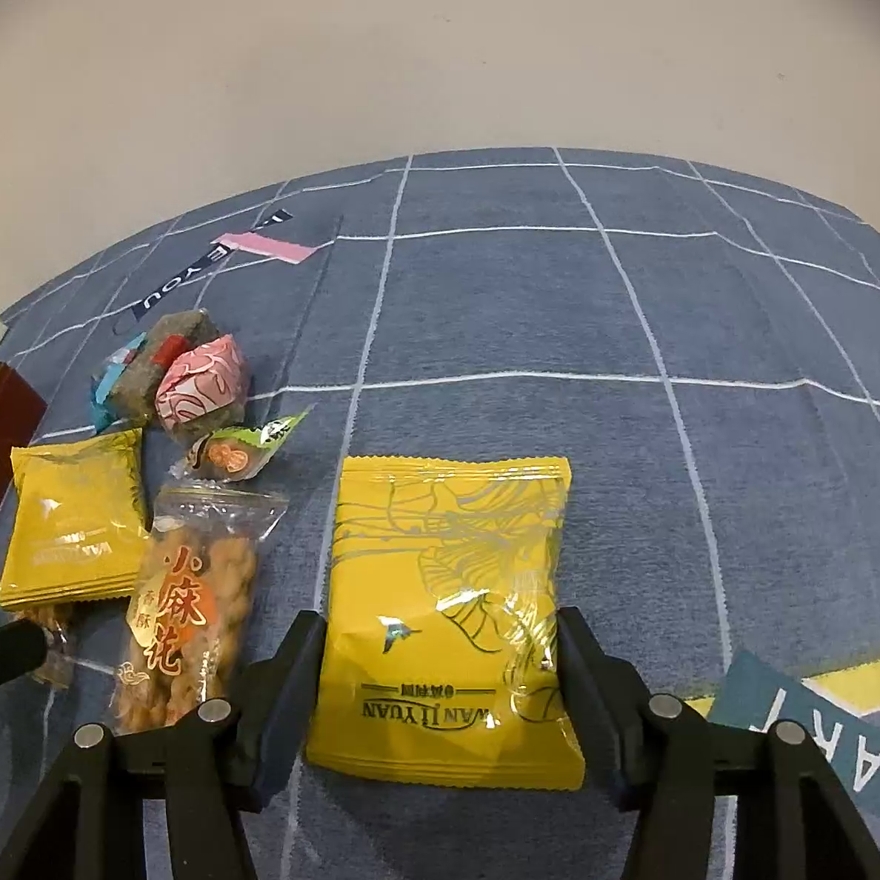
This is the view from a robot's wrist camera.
Does the yellow snack pack seen at (446, 592) fit in 9 cm of space side to side? Return a boolean.
Answer:
true
In this picture, how far from the camera is the yellow snack pack seen at (446, 592), in cm?
Answer:
approximately 11.3 cm
